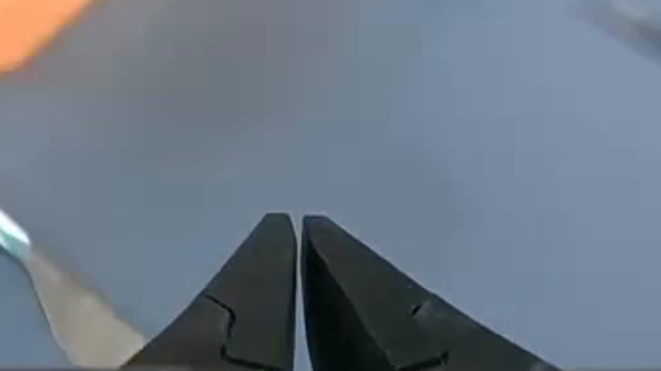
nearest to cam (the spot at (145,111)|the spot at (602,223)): the spot at (145,111)
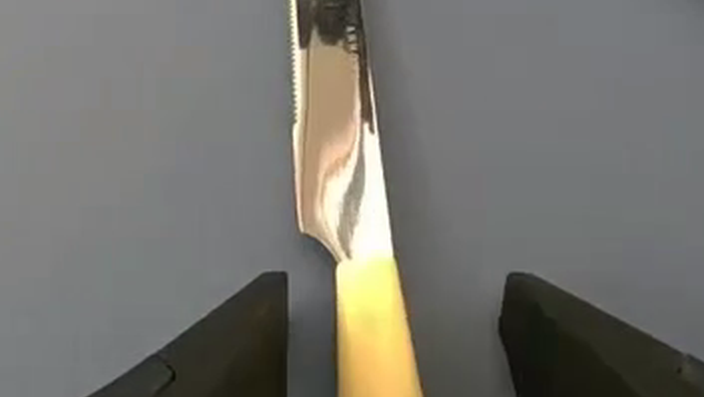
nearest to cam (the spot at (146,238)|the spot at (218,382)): the spot at (218,382)
